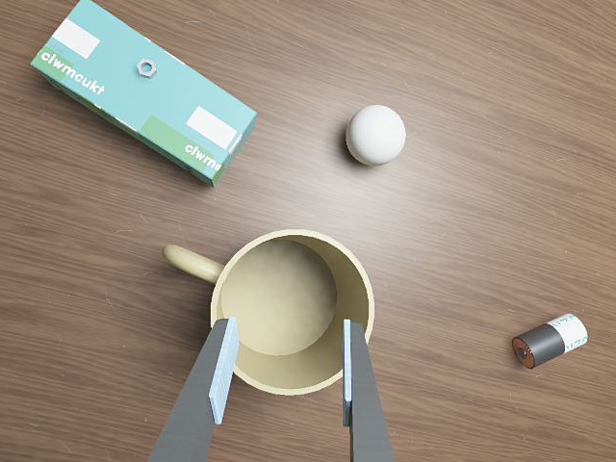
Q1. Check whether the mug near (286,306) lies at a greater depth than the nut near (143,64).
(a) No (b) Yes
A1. b

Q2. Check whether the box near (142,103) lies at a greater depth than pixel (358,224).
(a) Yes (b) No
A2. b

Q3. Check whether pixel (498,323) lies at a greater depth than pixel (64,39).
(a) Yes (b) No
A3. a

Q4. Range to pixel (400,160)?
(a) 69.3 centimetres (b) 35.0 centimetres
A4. b

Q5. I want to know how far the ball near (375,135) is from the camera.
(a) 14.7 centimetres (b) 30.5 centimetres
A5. b

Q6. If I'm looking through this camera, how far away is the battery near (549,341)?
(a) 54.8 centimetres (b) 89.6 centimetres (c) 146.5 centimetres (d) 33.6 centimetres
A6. d

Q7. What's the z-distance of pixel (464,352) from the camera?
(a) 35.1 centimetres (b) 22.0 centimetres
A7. a

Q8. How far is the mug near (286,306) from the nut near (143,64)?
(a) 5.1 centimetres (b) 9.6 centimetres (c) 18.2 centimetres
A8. c

